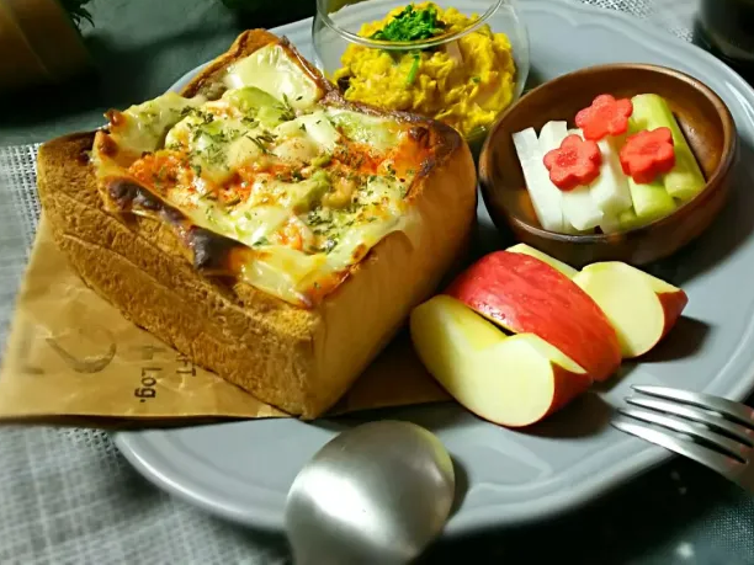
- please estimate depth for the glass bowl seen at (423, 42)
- about 0.534 meters
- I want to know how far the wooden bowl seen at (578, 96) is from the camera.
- about 0.545 meters
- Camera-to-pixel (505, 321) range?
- about 0.457 meters
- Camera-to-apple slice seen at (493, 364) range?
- about 0.449 meters
